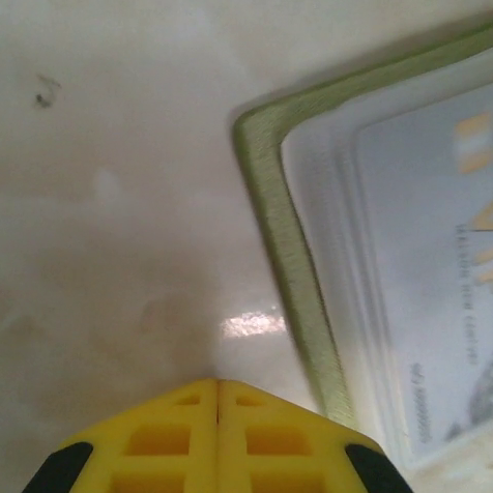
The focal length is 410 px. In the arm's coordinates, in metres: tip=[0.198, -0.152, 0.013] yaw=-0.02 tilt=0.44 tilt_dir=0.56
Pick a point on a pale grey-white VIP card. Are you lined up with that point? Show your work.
Pale grey-white VIP card: pixel (470, 269)
Going straight down, the gripper lands at: (216, 398)
Error right in the picture ≈ 0.074 m
Error up in the picture ≈ 0.025 m
Picture right, in the arm's axes = (cos(yaw), sin(yaw)) = (cos(-0.02), sin(-0.02)) = (1.000, -0.020)
Picture up, in the arm's axes = (-sin(yaw), cos(yaw)) = (0.020, 1.000)
Move = error right × picture right + error up × picture up = 0.074 × (1.000, -0.020) + 0.025 × (0.020, 1.000) = (0.074, 0.024) m
Goal = tip + move = (0.198, -0.152) + (0.074, 0.024) = (0.272, -0.128) m
Length of the move = √(0.074² + 0.024²) = 0.078 m
Lined up (within 0.02 m)? 0.078 ≥ 0.02, so no
